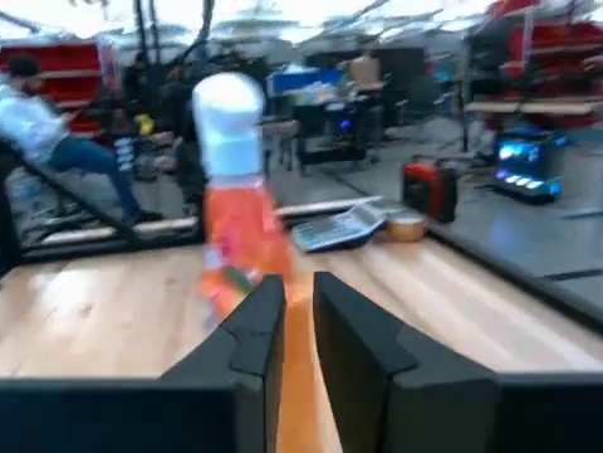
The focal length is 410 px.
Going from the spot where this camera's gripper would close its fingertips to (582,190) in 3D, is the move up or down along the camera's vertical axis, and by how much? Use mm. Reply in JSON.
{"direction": "up", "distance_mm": 303}

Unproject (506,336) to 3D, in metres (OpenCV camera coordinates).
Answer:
(0.206, 0.111, 0.433)

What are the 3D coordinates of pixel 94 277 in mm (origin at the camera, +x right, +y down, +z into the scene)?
(-330, 81, 621)

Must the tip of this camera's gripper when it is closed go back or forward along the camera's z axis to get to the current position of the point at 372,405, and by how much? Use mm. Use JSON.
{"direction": "back", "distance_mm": 40}

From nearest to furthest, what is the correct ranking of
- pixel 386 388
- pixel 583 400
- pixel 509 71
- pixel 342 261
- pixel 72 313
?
pixel 583 400 < pixel 386 388 < pixel 72 313 < pixel 342 261 < pixel 509 71

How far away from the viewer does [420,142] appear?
475.4 centimetres

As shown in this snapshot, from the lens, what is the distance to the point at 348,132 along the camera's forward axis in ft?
14.852

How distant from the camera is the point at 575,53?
12.203ft

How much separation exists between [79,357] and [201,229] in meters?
0.357

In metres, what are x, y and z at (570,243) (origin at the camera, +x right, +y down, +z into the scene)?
(1.656, 0.105, 2.676)

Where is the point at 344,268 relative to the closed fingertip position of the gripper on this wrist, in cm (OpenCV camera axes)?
(6.2, 4.3, 50.0)

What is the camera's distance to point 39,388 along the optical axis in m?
0.033

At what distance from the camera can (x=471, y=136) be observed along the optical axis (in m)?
4.387

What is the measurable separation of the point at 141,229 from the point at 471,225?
8.942 ft

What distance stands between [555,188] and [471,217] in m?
0.790

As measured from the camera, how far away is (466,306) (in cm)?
49.3

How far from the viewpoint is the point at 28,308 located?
1.731ft

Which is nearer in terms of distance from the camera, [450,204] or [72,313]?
[72,313]

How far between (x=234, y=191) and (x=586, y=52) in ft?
14.662

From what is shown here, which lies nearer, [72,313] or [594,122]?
[72,313]

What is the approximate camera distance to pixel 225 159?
9.53 inches

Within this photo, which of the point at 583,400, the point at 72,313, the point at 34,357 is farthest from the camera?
the point at 72,313

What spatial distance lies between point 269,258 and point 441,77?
4899 millimetres

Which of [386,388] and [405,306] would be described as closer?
[386,388]

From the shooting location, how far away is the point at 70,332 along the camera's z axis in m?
0.463

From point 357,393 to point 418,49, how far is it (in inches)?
195.07

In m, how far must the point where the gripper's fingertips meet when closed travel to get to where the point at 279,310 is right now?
0.024
